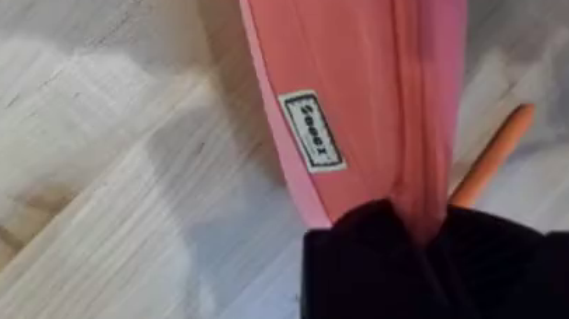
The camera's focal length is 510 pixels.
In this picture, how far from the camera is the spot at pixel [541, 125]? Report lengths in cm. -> 28.8
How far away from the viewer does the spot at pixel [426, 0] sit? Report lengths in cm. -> 16.7
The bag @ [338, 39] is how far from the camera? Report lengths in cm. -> 17.6
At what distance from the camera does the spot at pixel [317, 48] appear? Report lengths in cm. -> 18.2
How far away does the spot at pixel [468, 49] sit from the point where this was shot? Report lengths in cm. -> 27.1
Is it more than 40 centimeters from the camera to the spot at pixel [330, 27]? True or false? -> false
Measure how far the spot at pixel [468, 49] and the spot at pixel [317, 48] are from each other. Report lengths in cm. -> 12.5
